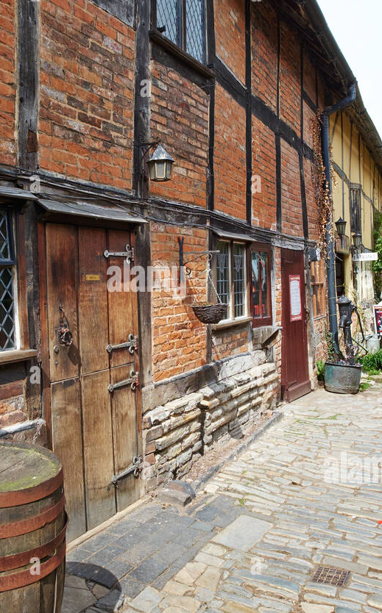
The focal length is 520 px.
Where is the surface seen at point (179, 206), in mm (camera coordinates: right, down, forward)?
(-124, -987, 5177)

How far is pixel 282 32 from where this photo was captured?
8.78m

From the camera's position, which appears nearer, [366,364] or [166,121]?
[166,121]

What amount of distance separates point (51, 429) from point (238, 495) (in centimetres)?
213

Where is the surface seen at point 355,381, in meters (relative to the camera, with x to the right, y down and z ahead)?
(2.97, 1.38, 9.84)

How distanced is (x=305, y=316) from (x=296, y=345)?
0.80 meters

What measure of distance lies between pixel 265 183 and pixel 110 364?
4794mm

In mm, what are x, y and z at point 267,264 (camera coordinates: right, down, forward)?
(1149, -643, 8129)

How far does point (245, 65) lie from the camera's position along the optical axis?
720cm

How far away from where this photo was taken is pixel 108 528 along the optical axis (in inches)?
158

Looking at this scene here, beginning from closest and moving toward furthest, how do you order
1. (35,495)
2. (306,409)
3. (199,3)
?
1. (35,495)
2. (199,3)
3. (306,409)

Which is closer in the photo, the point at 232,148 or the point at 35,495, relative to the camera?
the point at 35,495

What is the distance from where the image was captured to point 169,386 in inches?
197

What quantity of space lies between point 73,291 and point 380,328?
12.3 metres

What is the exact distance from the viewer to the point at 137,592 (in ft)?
10.6

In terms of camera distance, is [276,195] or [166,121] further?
[276,195]

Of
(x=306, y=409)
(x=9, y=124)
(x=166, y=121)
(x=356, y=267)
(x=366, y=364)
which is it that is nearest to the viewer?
(x=9, y=124)

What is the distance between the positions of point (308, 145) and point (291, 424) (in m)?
5.83

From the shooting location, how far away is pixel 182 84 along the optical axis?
530 cm

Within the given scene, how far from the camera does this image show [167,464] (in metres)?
4.93

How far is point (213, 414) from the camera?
230 inches

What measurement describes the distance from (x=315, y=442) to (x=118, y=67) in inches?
189

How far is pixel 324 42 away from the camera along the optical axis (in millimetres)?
9777
